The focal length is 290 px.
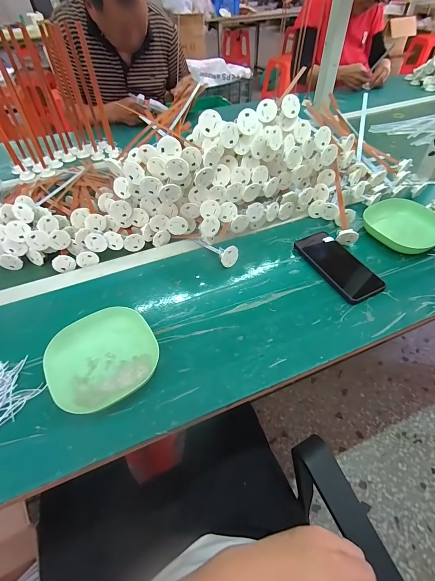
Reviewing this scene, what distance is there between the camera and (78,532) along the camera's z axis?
45.5 cm

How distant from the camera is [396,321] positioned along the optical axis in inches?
17.89

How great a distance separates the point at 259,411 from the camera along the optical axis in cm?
107.6

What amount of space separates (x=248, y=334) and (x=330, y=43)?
3.133 feet

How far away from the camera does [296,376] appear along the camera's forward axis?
40.0cm

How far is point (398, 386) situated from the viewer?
1.159m

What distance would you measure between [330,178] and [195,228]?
0.311 metres

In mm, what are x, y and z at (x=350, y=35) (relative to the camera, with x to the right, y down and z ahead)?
(637, -1218, 1384)

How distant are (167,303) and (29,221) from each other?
0.333 m

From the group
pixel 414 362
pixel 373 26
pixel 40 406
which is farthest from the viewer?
pixel 373 26

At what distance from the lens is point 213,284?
514mm

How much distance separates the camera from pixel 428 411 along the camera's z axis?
42.78 inches

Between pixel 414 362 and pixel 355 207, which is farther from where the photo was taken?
pixel 414 362

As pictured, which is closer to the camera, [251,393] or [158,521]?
[251,393]

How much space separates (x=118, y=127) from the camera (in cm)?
112.4

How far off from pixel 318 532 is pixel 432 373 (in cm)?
119.2

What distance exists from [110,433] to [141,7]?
1.158 m

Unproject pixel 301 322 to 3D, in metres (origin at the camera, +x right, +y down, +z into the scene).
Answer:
(0.132, 0.051, 0.458)

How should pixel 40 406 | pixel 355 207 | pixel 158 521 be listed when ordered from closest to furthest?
pixel 40 406 < pixel 158 521 < pixel 355 207

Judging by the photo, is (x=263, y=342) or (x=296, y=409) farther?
(x=296, y=409)

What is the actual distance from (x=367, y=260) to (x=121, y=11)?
96.5 centimetres

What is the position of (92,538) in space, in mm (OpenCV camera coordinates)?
(-190, 378, 443)

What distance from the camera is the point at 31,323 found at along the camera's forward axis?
0.473m
